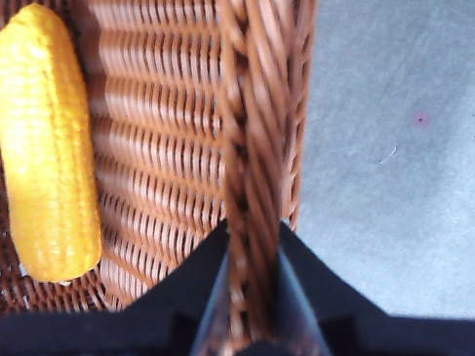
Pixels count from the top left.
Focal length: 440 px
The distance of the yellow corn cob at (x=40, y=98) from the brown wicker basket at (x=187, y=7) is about 3.4 in.
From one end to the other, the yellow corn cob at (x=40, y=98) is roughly 5.4 in.
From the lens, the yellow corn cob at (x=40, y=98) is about 8.2 in away.
